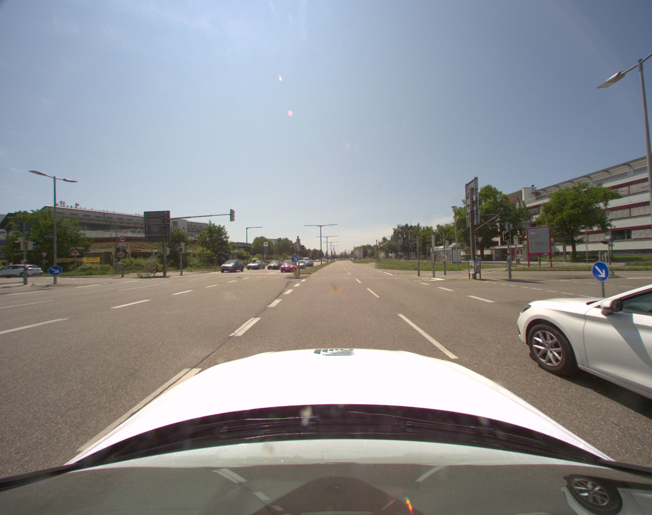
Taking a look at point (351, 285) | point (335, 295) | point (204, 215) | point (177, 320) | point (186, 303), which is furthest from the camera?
point (204, 215)

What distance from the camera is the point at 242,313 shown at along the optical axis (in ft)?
22.6

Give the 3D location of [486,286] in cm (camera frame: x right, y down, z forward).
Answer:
(785, 153, 1227)

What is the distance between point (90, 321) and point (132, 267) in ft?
128

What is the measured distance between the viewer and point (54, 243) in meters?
34.0

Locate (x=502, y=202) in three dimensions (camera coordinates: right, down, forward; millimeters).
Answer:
(34250, -10566, 48587)

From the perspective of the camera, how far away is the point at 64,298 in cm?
1023

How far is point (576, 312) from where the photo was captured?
2.86 meters

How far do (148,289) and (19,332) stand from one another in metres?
8.88

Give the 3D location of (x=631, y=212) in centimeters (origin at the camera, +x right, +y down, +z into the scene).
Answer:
(4311, -616, 3495)

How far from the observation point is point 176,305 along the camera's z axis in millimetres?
8349

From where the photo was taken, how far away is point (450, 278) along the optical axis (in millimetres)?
17224

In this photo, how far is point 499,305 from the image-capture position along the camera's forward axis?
7.63 meters

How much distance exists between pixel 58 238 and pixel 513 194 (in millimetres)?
84928

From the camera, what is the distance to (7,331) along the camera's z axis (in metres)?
5.43

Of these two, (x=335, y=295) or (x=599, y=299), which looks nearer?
(x=599, y=299)

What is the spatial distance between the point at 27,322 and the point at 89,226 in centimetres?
8673

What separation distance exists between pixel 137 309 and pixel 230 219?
17.7 meters

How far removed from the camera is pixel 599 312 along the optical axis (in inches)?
103

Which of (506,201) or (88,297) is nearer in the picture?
(88,297)

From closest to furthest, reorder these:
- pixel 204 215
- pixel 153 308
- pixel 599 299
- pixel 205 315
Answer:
pixel 599 299 < pixel 205 315 < pixel 153 308 < pixel 204 215

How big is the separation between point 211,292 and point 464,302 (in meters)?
10.9

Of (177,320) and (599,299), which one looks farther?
(177,320)
